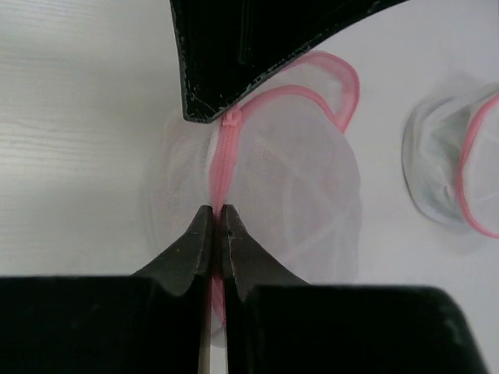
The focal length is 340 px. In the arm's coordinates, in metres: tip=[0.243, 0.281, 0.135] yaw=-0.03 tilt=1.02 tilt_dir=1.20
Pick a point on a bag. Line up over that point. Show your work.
Bag: pixel (454, 143)
Where the gripper would land: (143, 203)
Offset right in the image: about 0.310 m
Offset up in the image: about 0.060 m
Image right, in the arm's axes = (cos(yaw), sin(yaw)) = (cos(-0.03), sin(-0.03)) = (1.000, -0.030)
Image up, in the arm's axes = (-sin(yaw), cos(yaw)) = (0.030, 1.000)
Move = offset right * image right + offset up * image up = 0.310 * (1.000, -0.030) + 0.060 * (0.030, 1.000) = (0.312, 0.051) m
Target = tip + move = (0.243, 0.281) + (0.312, 0.051) = (0.555, 0.332) m
Length of the move = sqrt(0.312^2 + 0.051^2) = 0.316 m
Lined up already (within 0.02 m)? 0.316 >= 0.02, so no
